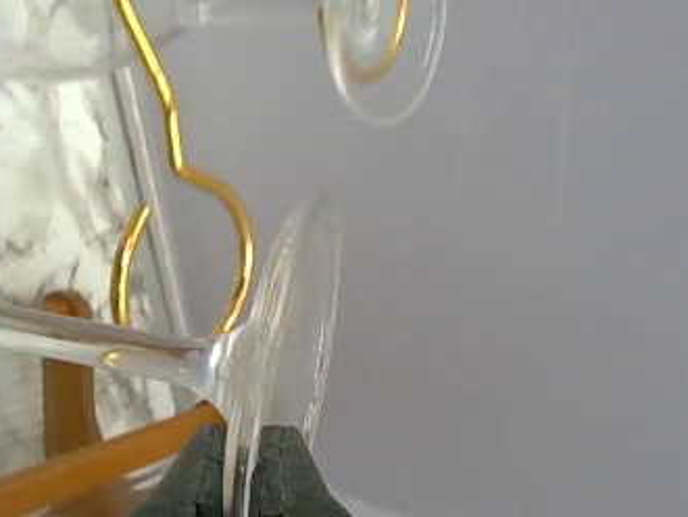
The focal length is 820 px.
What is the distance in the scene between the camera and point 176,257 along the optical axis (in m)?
0.634

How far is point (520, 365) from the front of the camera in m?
0.517

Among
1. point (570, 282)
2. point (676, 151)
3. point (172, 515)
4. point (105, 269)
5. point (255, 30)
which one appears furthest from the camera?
point (105, 269)

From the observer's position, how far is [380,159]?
1.671 feet

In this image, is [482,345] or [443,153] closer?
[443,153]

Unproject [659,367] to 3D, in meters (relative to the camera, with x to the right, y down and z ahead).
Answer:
(0.176, 0.062, 0.468)

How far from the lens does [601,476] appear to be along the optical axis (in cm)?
51.8

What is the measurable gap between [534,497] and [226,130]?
12.79 inches

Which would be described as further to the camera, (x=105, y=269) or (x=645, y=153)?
(x=105, y=269)

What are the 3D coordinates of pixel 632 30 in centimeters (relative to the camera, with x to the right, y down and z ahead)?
(13.5, -10.7, 40.7)

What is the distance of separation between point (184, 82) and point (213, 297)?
16.6 cm

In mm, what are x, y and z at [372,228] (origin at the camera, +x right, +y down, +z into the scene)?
(17, -19, 534)

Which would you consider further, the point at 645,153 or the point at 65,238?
the point at 65,238

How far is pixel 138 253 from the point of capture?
1.982 feet

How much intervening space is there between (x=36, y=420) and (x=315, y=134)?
10.49 inches

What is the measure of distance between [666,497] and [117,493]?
326 mm

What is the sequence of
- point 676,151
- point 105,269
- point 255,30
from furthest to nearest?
1. point 105,269
2. point 255,30
3. point 676,151

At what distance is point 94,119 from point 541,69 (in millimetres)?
292

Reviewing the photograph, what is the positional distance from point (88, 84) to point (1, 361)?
191 millimetres

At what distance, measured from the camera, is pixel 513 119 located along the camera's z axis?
1.496 ft

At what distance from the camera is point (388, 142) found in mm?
502

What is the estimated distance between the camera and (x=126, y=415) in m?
0.608

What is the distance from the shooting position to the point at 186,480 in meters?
0.108
